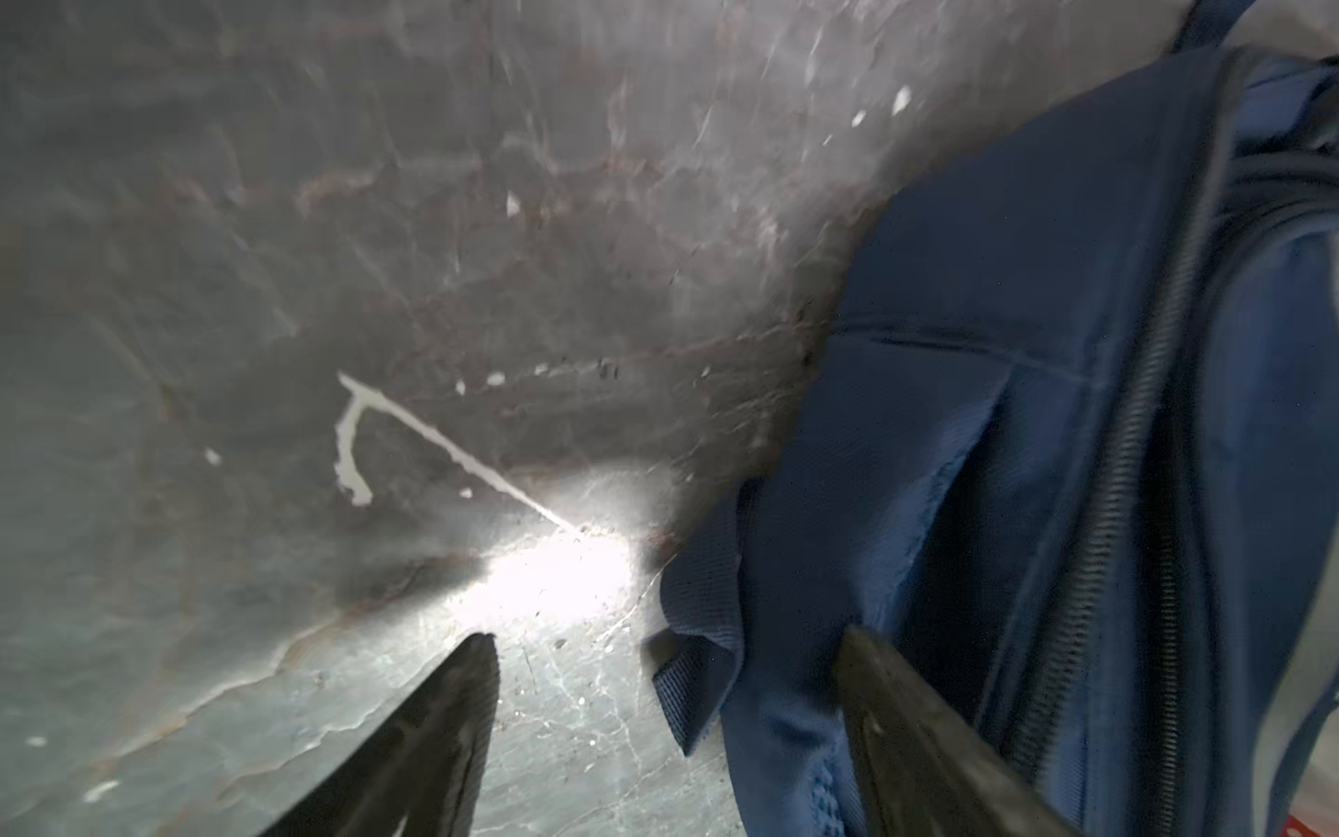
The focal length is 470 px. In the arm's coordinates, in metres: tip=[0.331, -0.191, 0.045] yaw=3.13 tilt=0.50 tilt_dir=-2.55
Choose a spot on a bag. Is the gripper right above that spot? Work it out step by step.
Bag: at (1048, 495)
Spot straight below the gripper: (610, 581)
Error right in the picture ≈ 0.065 m
Error up in the picture ≈ 0.035 m
Picture right, in the arm's axes = (cos(yaw), sin(yaw)) = (cos(3.13), sin(3.13)) = (-1.000, 0.012)
Picture up, in the arm's axes = (-sin(yaw), cos(yaw)) = (-0.012, -1.000)
Move = error right * picture right + error up * picture up = 0.065 * (-1.000, 0.012) + 0.035 * (-0.012, -1.000) = (-0.065, -0.034) m
Goal = tip + move = (0.331, -0.191) + (-0.065, -0.034) = (0.266, -0.225) m
Distance to move = sqrt((-0.065)^2 + (-0.034)^2) = 0.073 m
Lined up (within 0.02 m)? 0.073 >= 0.02, so no
